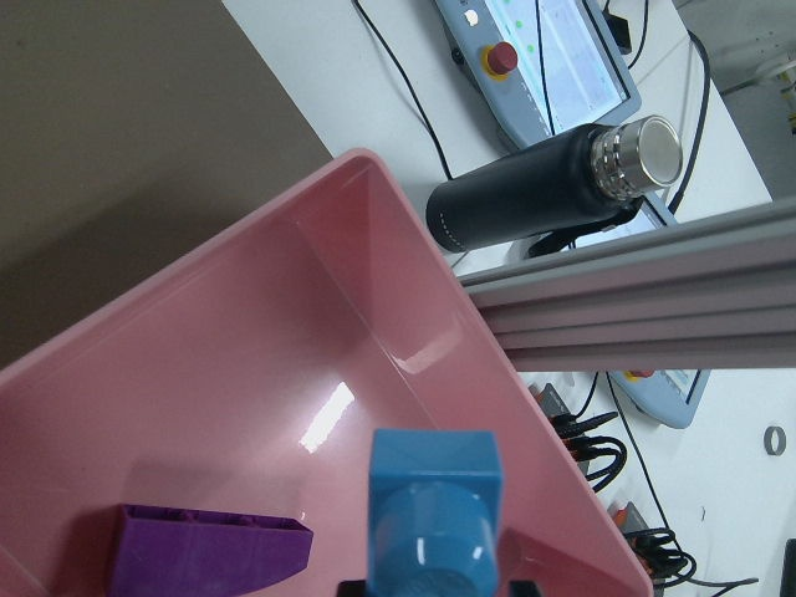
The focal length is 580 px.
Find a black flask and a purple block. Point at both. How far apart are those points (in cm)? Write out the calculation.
Black flask: pixel (547, 204), depth: about 43.2 cm
Purple block: pixel (212, 547), depth: about 28.6 cm
Gap across the image: about 28.1 cm
Depth gap = 43.2 - 28.6 = 14.6 cm
Total distance = sqrt(gap across the image^2 + depth gap^2) = sqrt(28.1^2 + 14.6^2) = 31.7 cm
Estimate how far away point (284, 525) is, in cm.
32.7
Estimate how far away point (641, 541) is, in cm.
60.8
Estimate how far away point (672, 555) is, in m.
0.589
